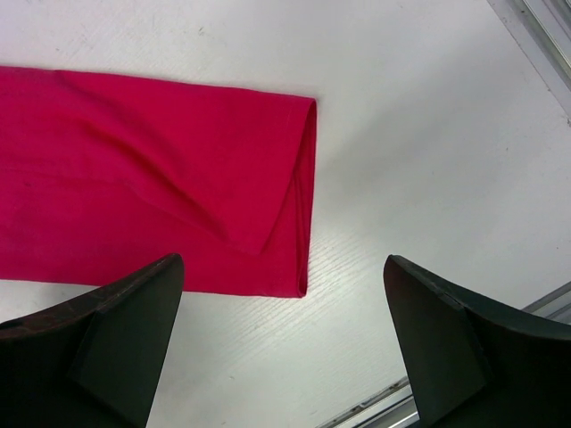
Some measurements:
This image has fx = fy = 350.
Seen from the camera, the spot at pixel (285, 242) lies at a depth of 0.306 m.
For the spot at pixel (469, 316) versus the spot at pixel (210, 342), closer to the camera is the spot at pixel (469, 316).
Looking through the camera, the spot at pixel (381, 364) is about 0.325 m away.
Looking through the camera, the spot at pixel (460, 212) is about 0.285 m away.
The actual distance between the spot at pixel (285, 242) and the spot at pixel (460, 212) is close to 0.147 m.
